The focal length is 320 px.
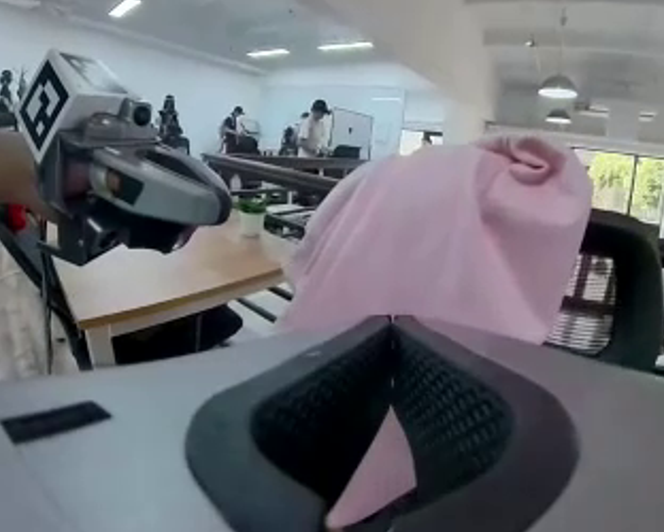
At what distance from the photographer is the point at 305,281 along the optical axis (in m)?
0.273

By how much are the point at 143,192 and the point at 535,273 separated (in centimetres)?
24.9

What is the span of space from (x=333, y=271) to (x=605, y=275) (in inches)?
8.02

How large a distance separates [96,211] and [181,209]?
0.288 feet

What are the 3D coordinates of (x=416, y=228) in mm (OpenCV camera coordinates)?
(51, -21, 194)

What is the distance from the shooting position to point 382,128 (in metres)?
5.168

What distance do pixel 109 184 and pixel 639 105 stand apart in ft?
23.191

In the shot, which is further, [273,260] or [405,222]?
[273,260]

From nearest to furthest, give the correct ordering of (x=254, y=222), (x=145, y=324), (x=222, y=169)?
(x=145, y=324) → (x=254, y=222) → (x=222, y=169)

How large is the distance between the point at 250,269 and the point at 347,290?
2.938 ft

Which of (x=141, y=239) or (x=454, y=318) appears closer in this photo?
(x=454, y=318)

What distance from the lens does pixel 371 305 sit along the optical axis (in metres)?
0.213

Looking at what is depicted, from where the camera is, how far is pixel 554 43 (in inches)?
138.39

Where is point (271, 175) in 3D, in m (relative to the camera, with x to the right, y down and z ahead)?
(-0.301, -0.420, 1.521)

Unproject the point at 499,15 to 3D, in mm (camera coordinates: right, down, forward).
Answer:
(2426, -3607, 3349)

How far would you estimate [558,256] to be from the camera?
14.7cm

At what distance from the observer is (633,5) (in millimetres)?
2016

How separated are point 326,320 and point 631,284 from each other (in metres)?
0.233

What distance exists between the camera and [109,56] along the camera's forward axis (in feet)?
13.559

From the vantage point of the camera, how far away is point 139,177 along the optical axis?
0.678 feet

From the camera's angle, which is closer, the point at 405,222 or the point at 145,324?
the point at 405,222

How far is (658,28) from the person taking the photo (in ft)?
7.284

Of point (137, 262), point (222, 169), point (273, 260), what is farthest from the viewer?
point (222, 169)
